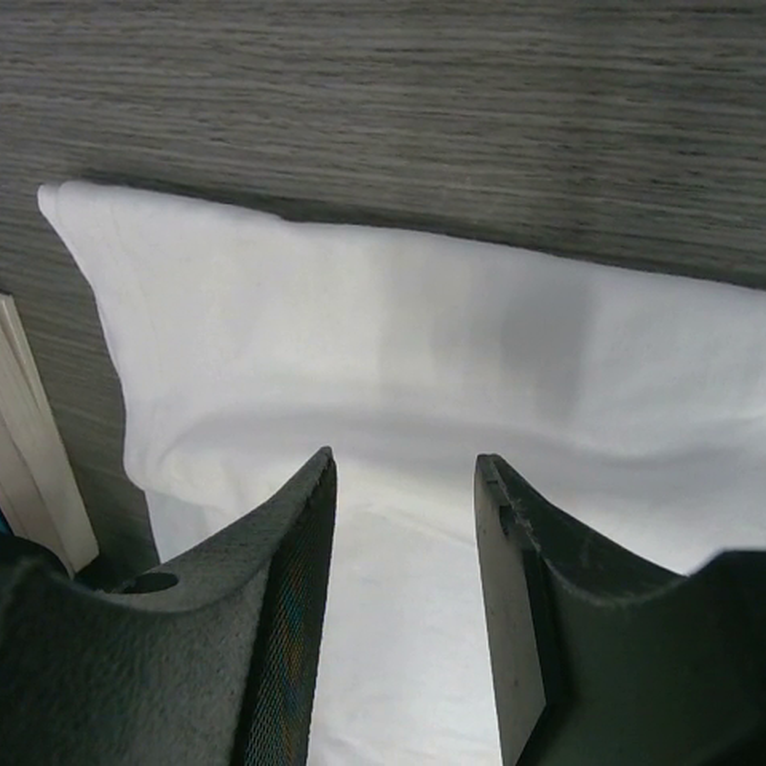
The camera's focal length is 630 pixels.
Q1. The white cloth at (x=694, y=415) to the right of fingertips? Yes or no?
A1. yes

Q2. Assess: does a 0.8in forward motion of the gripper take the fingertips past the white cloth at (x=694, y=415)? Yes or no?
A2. yes

